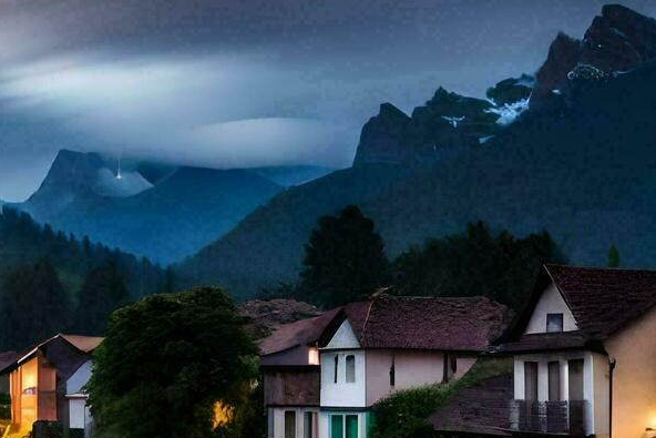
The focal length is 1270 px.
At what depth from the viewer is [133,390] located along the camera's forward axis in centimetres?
6756

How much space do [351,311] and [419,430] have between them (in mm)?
9142

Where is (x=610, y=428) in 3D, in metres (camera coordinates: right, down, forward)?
(9.02, 6.74, 41.05)

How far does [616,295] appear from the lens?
4322 centimetres

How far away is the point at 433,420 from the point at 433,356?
964 cm

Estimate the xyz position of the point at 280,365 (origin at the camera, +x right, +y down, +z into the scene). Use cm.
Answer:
(-254, 790, 6813)

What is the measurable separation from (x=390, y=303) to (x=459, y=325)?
3.52 m

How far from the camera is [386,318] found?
61.3 metres

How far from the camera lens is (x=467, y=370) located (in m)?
60.7

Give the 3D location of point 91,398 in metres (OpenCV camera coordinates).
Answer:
(-13.26, 10.06, 70.14)

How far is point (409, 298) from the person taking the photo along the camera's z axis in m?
62.5

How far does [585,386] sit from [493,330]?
67.7 ft

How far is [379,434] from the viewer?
57.2 m

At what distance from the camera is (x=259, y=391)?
70229mm

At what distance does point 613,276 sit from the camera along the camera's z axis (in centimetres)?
4415

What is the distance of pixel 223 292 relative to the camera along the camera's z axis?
236 ft
